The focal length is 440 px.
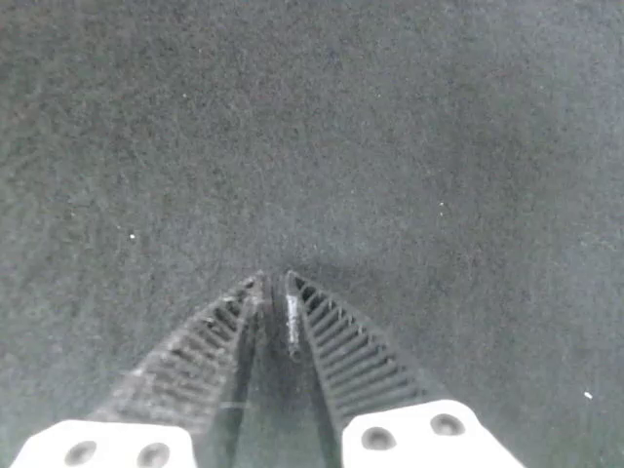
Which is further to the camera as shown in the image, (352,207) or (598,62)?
(598,62)

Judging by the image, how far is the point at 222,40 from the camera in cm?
13.8

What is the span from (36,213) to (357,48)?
10.9 centimetres

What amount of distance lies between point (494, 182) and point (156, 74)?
0.371 feet

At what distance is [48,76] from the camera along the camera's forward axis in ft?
0.42

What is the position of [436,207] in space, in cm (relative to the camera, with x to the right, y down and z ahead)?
(4.2, -0.7, 14.3)

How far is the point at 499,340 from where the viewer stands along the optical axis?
0.466 ft

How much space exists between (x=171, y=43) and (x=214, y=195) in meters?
0.05

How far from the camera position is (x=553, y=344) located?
0.15 metres

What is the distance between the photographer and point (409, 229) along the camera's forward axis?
0.14 metres

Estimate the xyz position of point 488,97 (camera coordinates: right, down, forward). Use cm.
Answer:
(6.2, -4.5, 15.1)

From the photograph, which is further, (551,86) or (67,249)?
(551,86)

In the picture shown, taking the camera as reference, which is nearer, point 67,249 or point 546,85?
point 67,249

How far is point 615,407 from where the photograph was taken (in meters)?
0.15

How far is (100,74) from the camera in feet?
0.43

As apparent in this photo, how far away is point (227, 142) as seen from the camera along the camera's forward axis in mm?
135

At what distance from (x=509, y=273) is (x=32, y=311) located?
143mm

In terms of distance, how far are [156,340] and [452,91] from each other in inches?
4.80

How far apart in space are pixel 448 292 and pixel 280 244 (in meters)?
0.06

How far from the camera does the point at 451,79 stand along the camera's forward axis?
14.9 centimetres

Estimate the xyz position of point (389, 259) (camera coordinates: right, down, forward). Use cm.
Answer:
(2.6, 1.0, 13.9)
